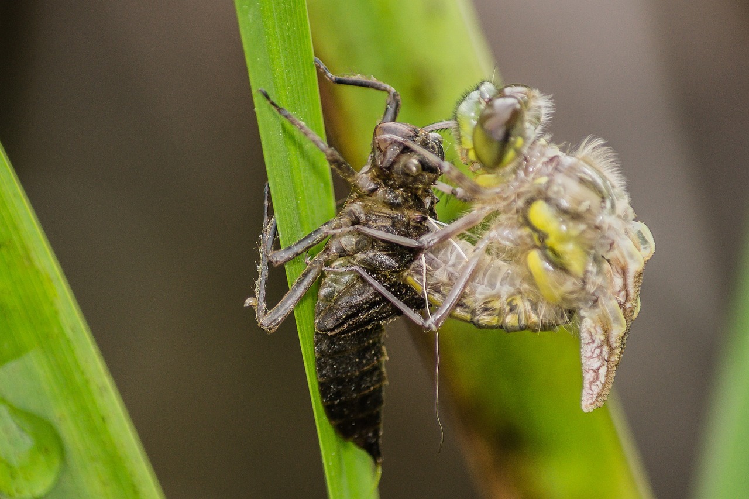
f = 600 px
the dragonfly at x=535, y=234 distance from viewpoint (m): 0.041
